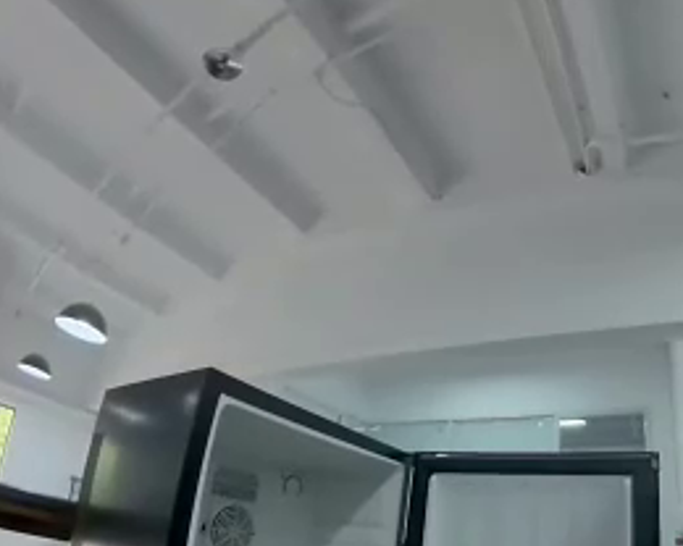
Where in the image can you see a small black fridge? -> [248, 518]
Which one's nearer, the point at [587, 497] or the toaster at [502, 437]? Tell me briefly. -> I can't see the toaster here.
